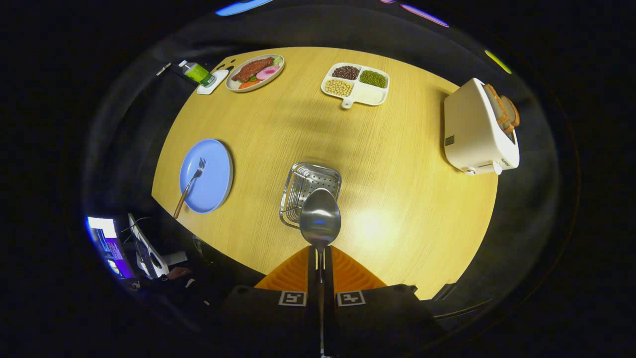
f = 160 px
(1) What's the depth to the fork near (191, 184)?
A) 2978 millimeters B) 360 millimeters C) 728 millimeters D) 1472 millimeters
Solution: B
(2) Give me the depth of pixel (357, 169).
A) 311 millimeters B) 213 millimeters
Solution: A
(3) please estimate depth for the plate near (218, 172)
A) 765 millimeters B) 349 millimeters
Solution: B
